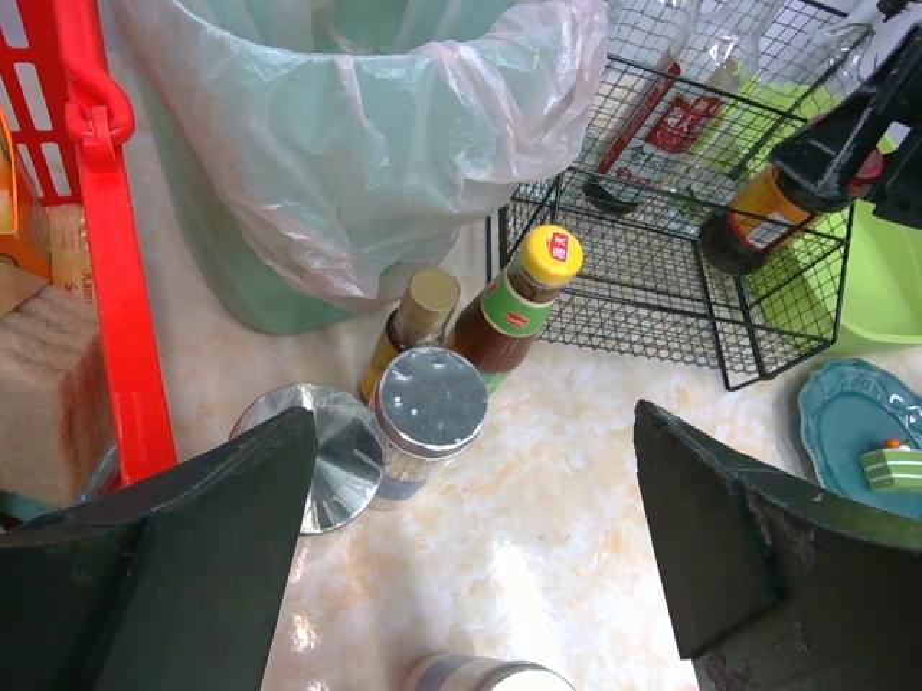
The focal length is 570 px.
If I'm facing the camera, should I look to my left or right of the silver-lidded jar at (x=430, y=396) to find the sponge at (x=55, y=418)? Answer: right
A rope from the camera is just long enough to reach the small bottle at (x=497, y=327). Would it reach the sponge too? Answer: yes
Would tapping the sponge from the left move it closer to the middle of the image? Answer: yes
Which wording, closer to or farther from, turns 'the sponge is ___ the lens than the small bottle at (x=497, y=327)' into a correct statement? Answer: closer to
